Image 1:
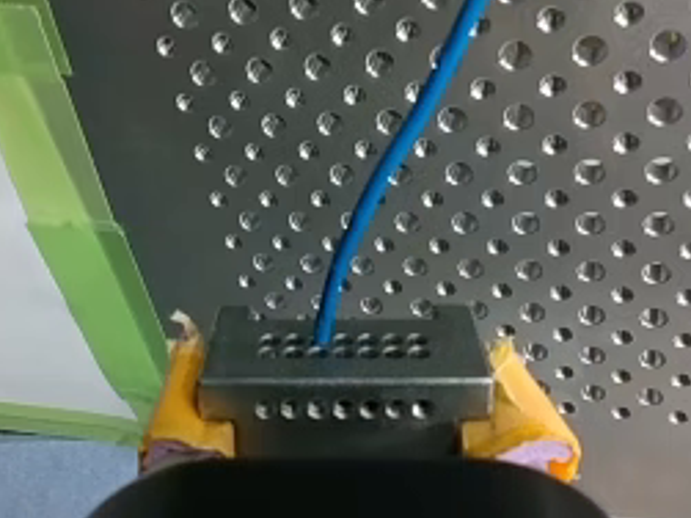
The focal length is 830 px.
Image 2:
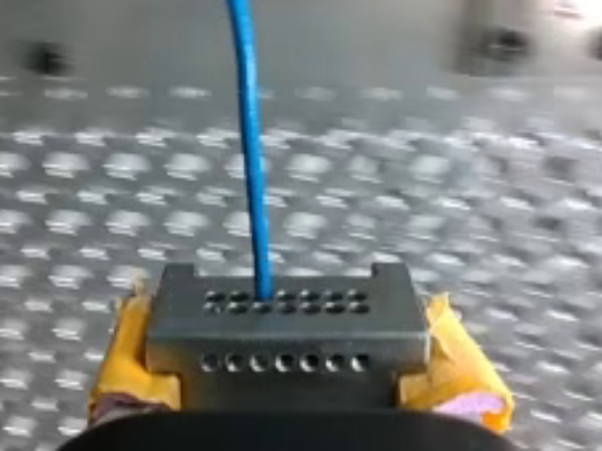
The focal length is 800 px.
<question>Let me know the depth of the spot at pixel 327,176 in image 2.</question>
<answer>260 mm</answer>
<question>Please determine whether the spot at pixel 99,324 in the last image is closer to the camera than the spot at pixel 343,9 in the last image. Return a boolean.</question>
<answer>false</answer>
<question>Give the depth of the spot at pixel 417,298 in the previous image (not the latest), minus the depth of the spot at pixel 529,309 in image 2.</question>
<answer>43 mm</answer>
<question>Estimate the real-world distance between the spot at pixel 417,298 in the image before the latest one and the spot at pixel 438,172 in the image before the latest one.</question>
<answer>62 mm</answer>
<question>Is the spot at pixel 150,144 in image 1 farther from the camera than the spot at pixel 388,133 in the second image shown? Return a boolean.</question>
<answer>true</answer>
